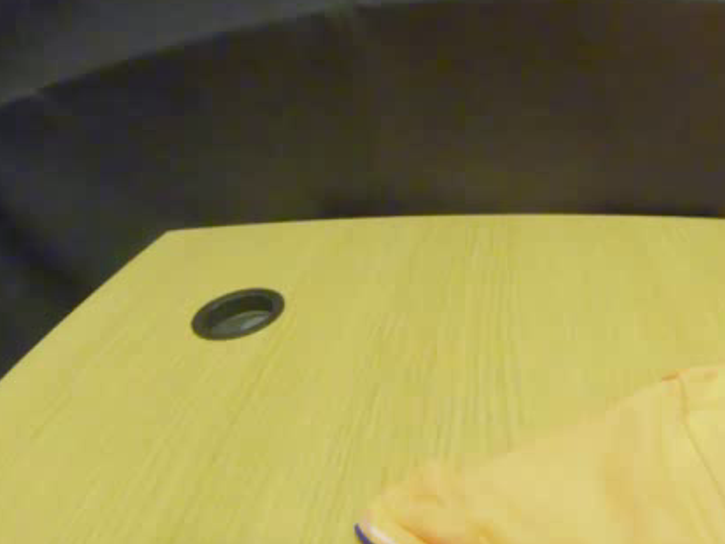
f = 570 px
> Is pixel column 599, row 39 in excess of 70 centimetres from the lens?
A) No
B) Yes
A) No
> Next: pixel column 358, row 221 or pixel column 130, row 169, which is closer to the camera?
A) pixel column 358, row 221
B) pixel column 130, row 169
A) pixel column 358, row 221
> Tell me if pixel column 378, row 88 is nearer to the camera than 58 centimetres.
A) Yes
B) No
A) Yes
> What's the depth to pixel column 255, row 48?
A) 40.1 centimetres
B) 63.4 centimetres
A) 40.1 centimetres
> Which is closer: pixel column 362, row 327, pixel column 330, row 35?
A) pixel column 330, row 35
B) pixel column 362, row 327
B) pixel column 362, row 327
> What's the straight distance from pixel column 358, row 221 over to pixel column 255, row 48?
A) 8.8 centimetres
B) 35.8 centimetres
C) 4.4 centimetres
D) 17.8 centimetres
D) 17.8 centimetres
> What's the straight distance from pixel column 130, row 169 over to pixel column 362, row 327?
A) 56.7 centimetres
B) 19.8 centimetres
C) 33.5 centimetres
C) 33.5 centimetres
